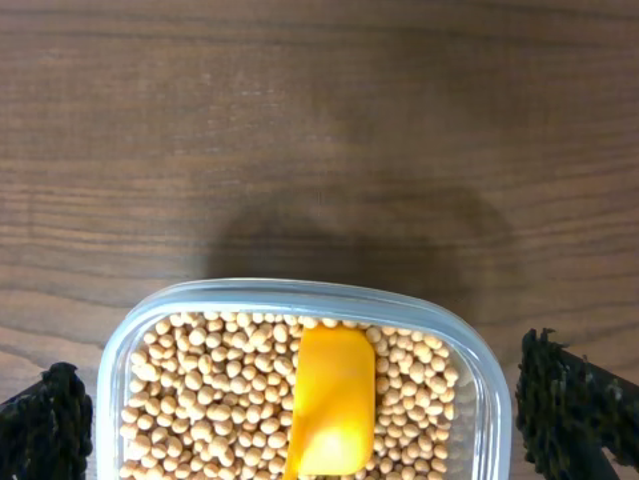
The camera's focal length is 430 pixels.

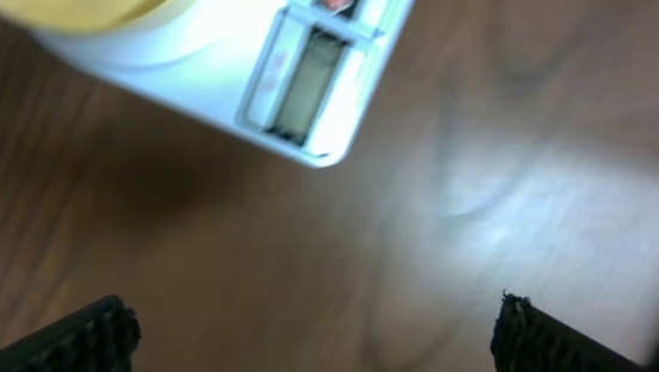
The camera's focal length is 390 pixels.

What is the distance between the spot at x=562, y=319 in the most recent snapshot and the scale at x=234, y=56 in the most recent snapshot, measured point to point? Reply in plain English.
roughly 26.4 centimeters
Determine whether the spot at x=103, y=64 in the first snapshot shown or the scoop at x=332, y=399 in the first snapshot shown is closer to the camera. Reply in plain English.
The scoop at x=332, y=399 in the first snapshot shown sits closer.
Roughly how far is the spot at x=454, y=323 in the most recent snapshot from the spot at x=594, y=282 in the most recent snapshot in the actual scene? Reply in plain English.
Somewhere around 9.5 centimeters.
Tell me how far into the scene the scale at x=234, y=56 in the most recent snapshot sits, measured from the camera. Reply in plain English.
Approximately 20.7 centimeters.
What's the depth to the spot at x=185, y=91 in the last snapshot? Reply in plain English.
20.8 centimeters, roughly.
